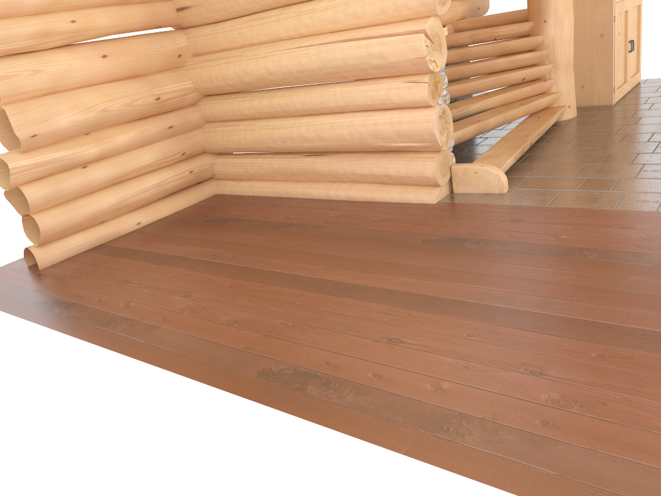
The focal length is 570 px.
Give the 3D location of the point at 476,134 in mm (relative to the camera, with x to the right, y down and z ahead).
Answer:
(1596, -1244, 6250)

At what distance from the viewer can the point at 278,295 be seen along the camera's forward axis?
410 centimetres

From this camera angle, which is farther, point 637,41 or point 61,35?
point 637,41

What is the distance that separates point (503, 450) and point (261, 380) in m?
1.35

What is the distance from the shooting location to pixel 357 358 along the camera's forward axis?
3169 mm

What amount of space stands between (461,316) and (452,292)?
328mm

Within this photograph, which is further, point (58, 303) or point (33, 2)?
point (33, 2)

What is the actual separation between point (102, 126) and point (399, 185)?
3148 millimetres

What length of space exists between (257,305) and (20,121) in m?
3.08

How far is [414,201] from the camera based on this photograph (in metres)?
5.50

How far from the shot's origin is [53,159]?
5.55m

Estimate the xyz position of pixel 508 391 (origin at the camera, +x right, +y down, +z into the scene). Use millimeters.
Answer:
(833, 673, 2681)

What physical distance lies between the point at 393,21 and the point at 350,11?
433 mm

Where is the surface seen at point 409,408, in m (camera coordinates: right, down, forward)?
(0.37, 0.75, 2.69)

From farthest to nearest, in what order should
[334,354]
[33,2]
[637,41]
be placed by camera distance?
1. [637,41]
2. [33,2]
3. [334,354]

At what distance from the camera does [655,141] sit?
6.01 meters

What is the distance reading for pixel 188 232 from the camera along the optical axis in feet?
19.4

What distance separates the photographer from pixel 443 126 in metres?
5.21

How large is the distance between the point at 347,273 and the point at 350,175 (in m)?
1.90

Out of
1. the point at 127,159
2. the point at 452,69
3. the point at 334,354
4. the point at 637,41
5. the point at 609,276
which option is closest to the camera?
the point at 334,354

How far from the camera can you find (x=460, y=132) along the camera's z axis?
5.94 metres

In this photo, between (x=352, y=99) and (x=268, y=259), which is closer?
(x=268, y=259)

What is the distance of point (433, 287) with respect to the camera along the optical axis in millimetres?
3793
